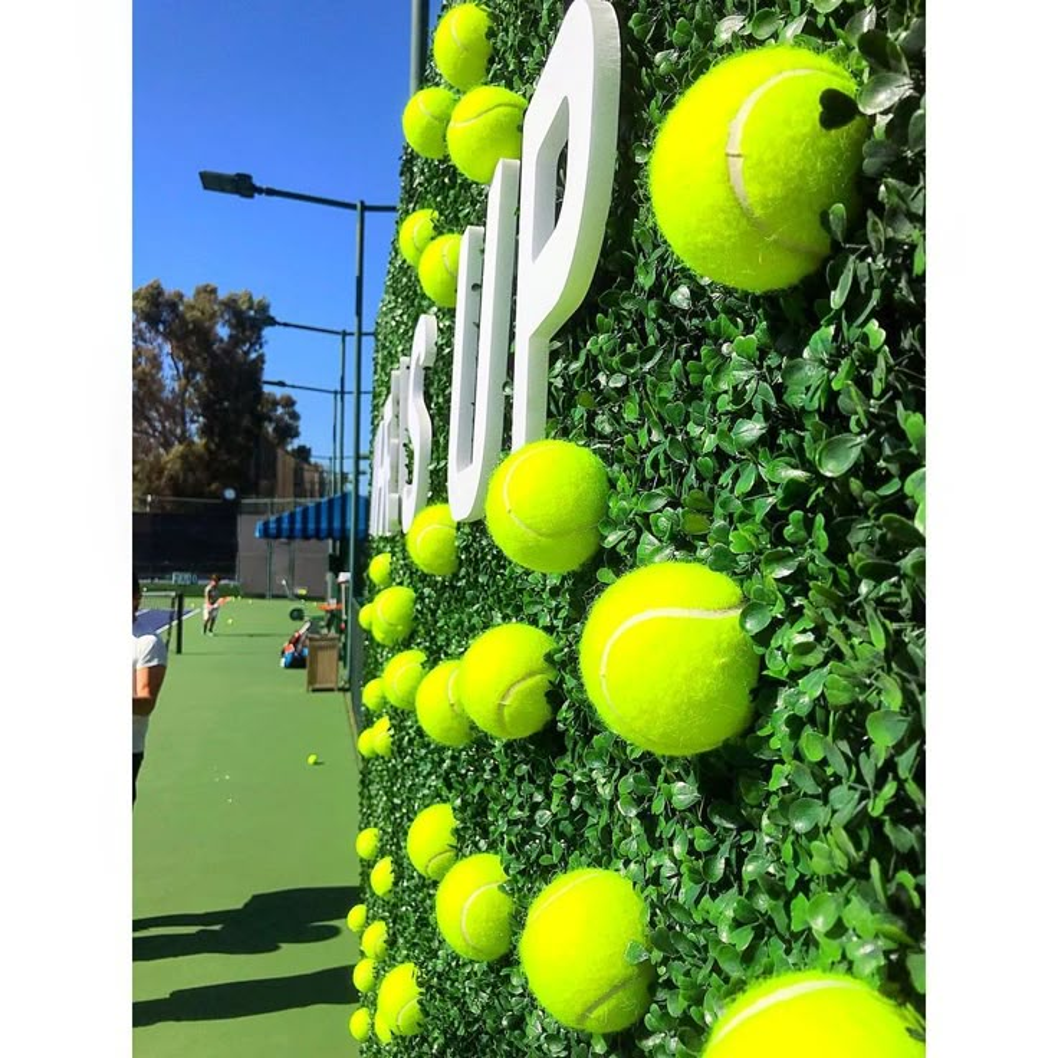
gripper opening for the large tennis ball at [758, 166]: 2.6 in.
